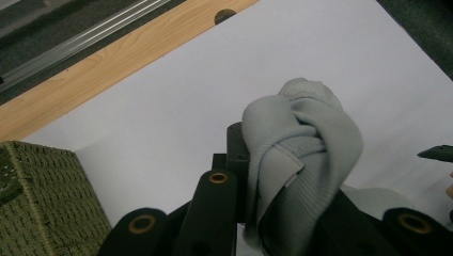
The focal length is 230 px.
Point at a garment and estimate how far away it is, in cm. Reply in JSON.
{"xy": [302, 138], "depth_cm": 7.5}
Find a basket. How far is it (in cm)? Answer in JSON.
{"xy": [53, 222], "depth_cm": 27.2}
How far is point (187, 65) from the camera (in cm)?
41.5
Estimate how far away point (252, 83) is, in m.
0.403
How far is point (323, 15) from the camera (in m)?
0.425
